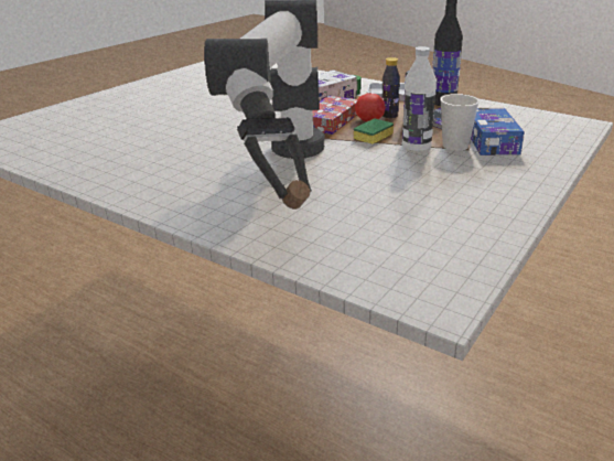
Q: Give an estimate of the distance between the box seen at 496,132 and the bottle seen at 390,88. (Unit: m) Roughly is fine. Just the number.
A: 0.3
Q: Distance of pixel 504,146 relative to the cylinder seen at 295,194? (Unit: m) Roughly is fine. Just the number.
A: 0.6
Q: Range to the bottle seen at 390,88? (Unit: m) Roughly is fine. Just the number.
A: 1.5
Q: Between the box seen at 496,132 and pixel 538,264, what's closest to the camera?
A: box seen at 496,132
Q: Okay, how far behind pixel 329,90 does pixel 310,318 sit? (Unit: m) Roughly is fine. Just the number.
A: 0.5
